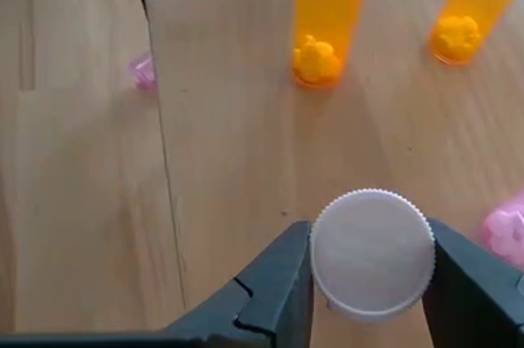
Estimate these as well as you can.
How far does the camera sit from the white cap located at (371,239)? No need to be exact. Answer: The white cap located at (371,239) sits 9 centimetres from the camera.
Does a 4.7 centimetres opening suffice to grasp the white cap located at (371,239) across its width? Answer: yes
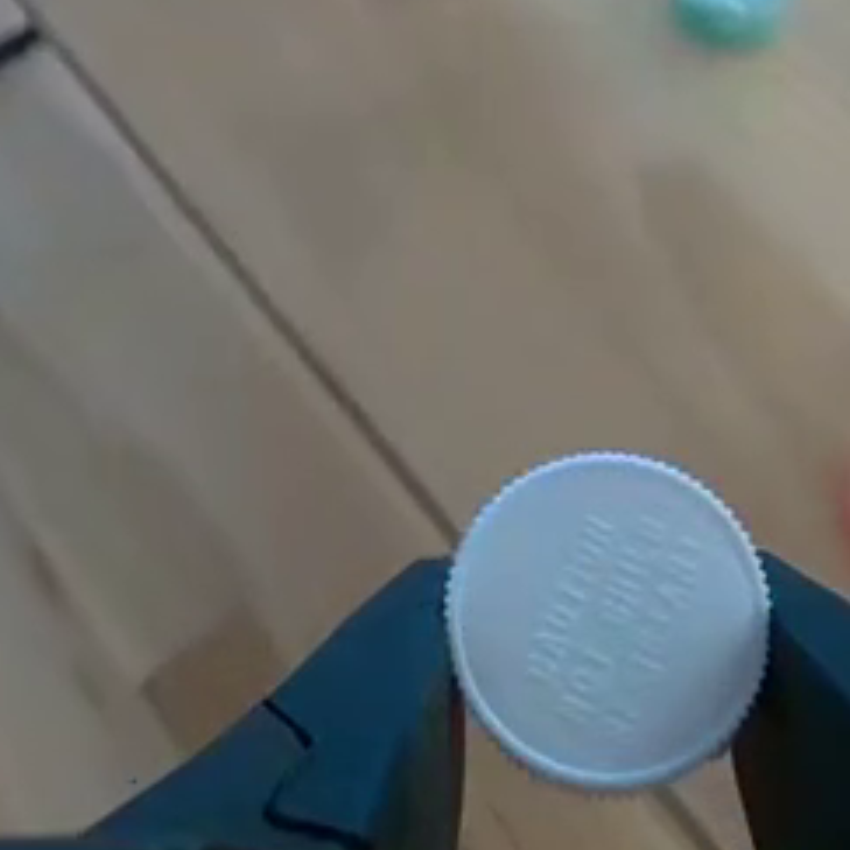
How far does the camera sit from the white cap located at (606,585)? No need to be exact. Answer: The white cap located at (606,585) sits 9 centimetres from the camera.
